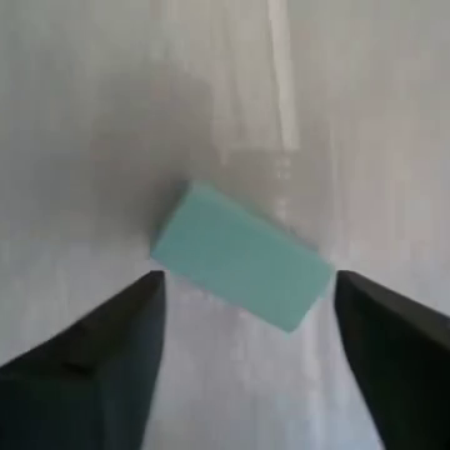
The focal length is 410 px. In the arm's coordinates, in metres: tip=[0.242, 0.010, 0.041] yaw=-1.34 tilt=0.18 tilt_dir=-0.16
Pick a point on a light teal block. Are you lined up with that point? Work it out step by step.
Light teal block: pixel (208, 238)
Going straight down, the gripper lands at: (226, 245)
Gap right in the picture ≈ -0.009 m
Gap up in the picture ≈ 0.006 m
Picture right, in the arm's axes = (cos(yaw), sin(yaw)) = (cos(-1.34), sin(-1.34)) = (0.229, -0.973)
Picture up, in the arm's axes = (-sin(yaw), cos(yaw)) = (0.973, 0.229)
Move = gap right × picture right + gap up × picture up = -0.009 × (0.229, -0.973) + 0.006 × (0.973, 0.229) = (0.004, 0.010) m
New position = tip + move = (0.242, 0.010) + (0.004, 0.010) = (0.246, 0.020) m
Length of the move = √(0.004² + 0.010²) = 0.011 m
Lined up (within 0.02 m)? 0.011 < 0.02, so yes
